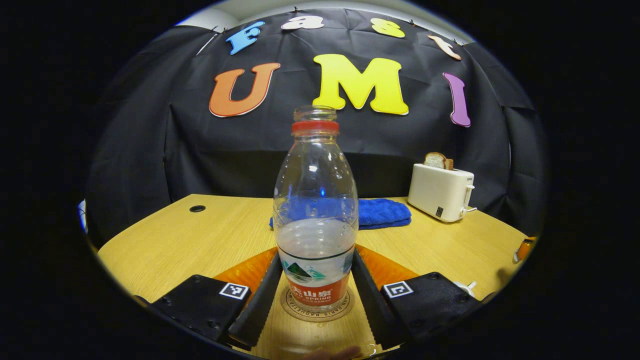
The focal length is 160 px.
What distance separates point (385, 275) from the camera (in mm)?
82

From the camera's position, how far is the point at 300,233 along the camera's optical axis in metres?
0.09

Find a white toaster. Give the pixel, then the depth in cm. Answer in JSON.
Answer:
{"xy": [440, 193], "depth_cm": 33.1}

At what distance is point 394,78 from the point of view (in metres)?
0.42

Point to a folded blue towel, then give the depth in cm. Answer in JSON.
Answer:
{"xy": [382, 212], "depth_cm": 33.7}

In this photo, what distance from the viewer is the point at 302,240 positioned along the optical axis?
0.301ft

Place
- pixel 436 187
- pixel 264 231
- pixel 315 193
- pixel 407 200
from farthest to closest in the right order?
1. pixel 407 200
2. pixel 436 187
3. pixel 264 231
4. pixel 315 193

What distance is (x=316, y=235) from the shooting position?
9.2 cm

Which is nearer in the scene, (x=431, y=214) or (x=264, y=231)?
(x=264, y=231)

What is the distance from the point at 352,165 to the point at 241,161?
358mm

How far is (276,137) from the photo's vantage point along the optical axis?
0.46 meters

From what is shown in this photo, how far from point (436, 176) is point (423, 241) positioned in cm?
21.0

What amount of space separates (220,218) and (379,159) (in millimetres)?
497

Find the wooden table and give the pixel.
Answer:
(164, 245)

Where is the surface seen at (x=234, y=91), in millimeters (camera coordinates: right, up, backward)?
(-312, 387, -439)

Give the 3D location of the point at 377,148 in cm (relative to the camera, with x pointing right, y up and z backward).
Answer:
(18.3, 12.5, -46.8)

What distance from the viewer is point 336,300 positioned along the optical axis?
109 mm

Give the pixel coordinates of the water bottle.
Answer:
(315, 210)

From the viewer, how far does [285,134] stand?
0.46m

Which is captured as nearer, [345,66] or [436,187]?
[436,187]

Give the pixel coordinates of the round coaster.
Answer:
(316,311)

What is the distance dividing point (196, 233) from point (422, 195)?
1.949 feet
